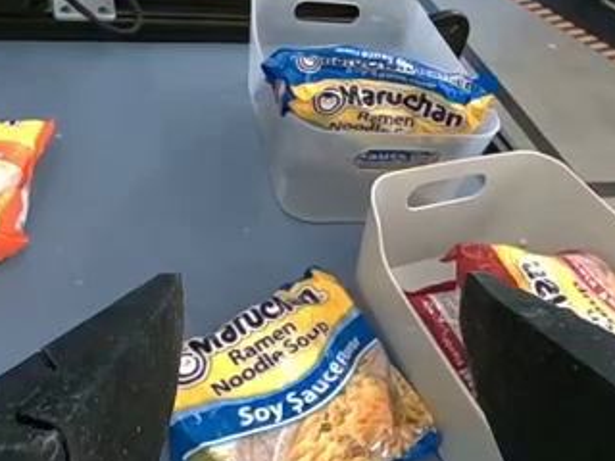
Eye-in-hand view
**If the end effector travels 9.4 in straight along where it's pointed, does it stop short of the blue-yellow packet @ (302, 413)?**
no

**image from the wrist: is it up or down to get on the blue-yellow packet @ (302, 413)**
down

